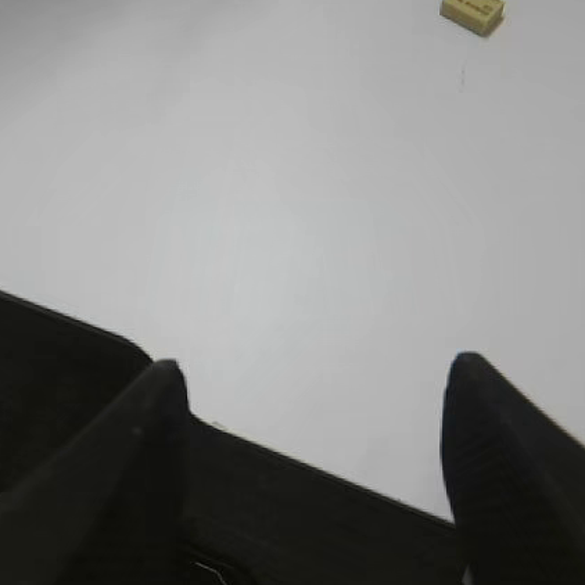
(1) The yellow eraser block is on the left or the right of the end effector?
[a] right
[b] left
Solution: a
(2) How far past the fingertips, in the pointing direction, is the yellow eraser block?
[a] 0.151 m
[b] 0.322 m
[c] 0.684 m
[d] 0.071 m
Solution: b
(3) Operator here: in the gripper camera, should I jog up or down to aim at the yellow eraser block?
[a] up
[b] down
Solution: a
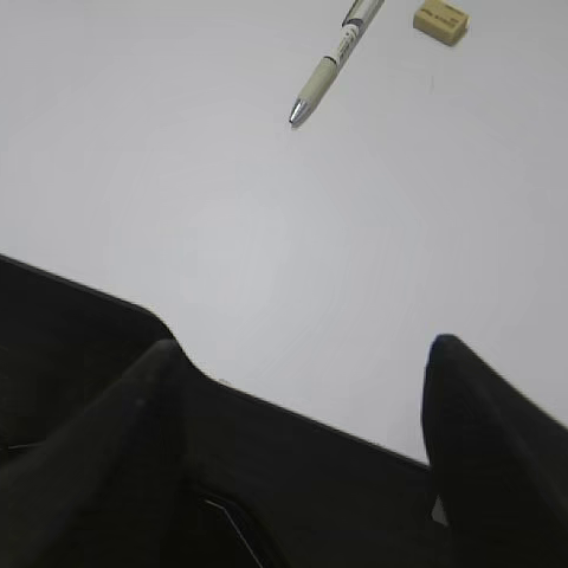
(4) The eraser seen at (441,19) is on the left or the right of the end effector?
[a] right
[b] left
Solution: a
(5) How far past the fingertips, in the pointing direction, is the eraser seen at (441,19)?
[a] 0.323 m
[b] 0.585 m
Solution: a
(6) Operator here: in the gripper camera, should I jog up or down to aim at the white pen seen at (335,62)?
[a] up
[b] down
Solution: a
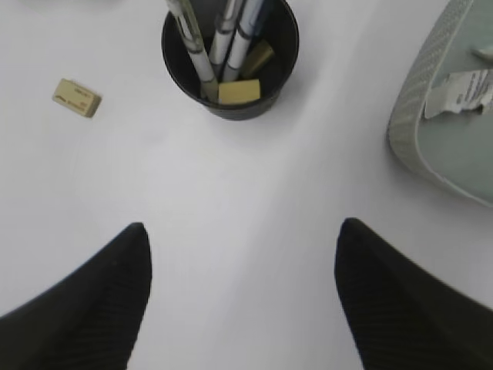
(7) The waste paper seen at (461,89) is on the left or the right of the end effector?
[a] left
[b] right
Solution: b
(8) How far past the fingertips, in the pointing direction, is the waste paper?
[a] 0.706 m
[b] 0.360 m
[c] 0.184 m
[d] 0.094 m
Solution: c
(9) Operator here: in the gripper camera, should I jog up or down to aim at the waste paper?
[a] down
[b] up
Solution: b
